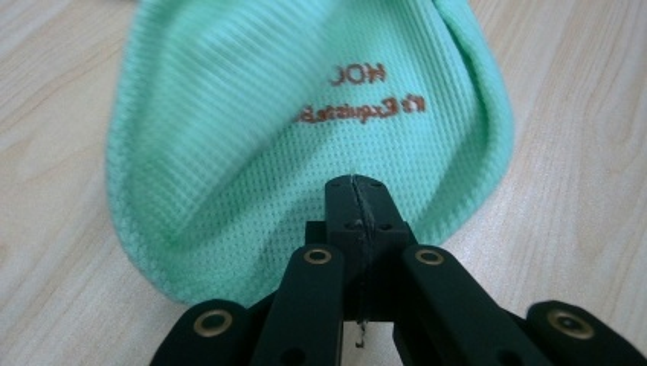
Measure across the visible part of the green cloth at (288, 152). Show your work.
Actual size ~ 13.4 cm
Edge pixels: (107, 152), (510, 152)
Apparent size = 510 - 107 = 403 px
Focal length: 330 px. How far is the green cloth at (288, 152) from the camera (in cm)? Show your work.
Depth = focal length * actual size / apparent size = 330 * 13.4 / 403 = 11.0 cm
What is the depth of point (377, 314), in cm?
7.7
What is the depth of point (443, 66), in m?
0.114
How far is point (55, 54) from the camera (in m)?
0.126
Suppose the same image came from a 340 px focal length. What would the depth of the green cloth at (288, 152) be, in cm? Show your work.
Depth = focal length * actual size / apparent size = 340 * 13.4 / 403 = 11.3 cm
